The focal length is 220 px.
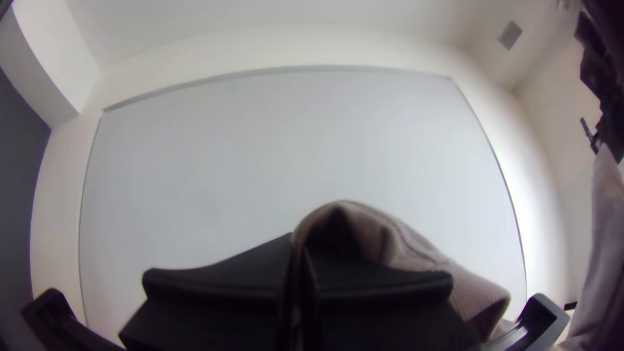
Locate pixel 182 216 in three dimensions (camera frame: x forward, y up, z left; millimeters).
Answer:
(612, -112, 345)

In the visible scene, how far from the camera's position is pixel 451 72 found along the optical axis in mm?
1017

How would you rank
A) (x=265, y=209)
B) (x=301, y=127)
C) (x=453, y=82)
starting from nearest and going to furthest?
(x=265, y=209)
(x=301, y=127)
(x=453, y=82)

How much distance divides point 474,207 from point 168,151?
1.187 metres

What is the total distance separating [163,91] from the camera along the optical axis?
0.802 m

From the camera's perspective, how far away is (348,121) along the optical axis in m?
0.789

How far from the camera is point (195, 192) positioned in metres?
0.647

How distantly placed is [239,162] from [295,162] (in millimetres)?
177

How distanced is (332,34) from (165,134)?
93.2 centimetres

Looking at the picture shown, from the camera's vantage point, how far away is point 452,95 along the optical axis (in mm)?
951

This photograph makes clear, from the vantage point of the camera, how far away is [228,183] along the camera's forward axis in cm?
66.4

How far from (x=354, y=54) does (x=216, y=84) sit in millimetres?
651

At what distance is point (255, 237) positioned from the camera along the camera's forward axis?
605 mm

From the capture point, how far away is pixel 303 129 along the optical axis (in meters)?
0.759

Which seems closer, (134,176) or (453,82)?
(134,176)

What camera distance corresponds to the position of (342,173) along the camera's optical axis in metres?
0.701

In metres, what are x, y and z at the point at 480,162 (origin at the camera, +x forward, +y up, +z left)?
(0.786, 0.082, -0.857)

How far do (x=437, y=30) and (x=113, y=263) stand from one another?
2.063m

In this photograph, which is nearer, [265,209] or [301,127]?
[265,209]

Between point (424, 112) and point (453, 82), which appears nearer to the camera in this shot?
point (424, 112)

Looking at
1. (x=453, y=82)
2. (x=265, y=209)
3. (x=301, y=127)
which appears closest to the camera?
(x=265, y=209)

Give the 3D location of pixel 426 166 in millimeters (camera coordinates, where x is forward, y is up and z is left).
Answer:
(741, 49, -489)

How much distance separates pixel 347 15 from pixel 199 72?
824 mm
